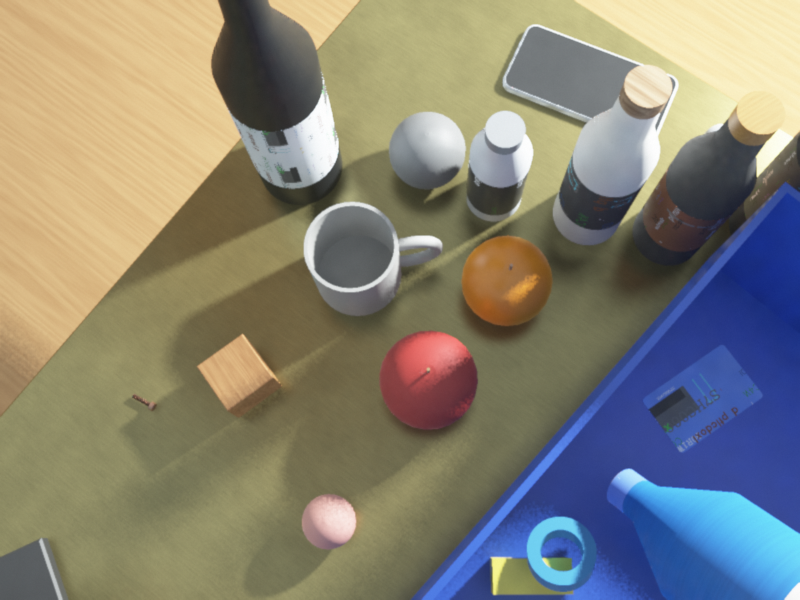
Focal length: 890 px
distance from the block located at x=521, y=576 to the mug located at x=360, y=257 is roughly 30 centimetres
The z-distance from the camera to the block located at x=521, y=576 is 68 centimetres.
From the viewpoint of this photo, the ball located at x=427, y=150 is 74 centimetres away.
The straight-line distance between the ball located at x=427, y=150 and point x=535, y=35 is 18 centimetres.
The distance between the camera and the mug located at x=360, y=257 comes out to 78 centimetres.
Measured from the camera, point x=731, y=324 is 76 centimetres away.
